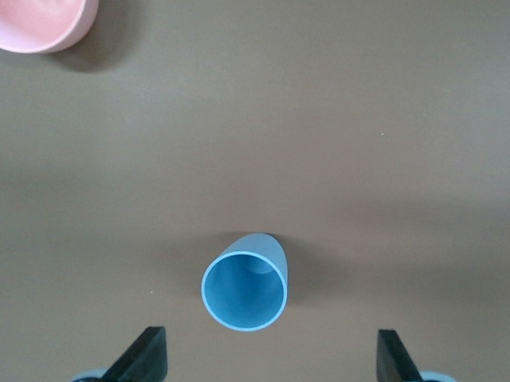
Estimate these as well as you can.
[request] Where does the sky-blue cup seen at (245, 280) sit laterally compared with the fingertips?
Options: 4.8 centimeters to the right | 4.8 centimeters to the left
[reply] 4.8 centimeters to the left
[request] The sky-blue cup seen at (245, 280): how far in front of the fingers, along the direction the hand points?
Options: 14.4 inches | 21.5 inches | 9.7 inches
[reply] 9.7 inches
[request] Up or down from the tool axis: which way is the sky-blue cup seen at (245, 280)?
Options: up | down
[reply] down
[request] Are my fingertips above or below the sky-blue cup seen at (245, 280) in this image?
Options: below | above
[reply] below
